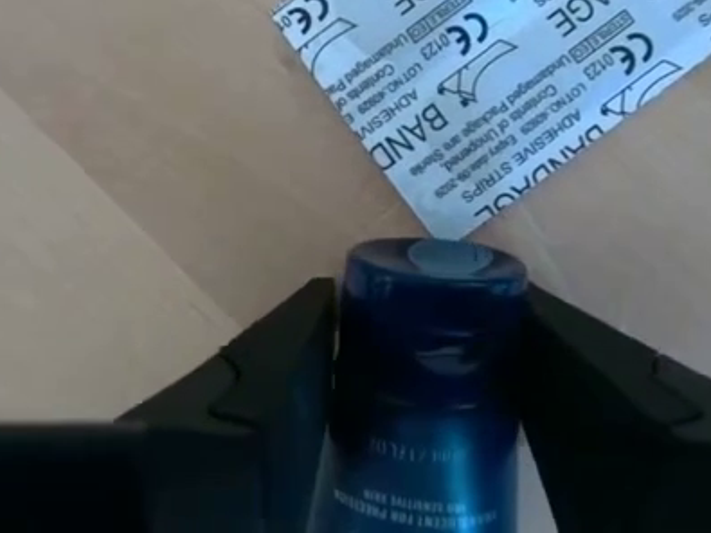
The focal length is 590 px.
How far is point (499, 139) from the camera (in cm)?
10.8
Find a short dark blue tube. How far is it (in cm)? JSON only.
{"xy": [425, 407], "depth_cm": 8.5}
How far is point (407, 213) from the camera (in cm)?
11.0
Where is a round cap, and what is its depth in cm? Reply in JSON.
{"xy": [359, 357], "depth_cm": 8.9}
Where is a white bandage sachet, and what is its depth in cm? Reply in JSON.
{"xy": [553, 31], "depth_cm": 10.8}
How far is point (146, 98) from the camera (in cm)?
11.2
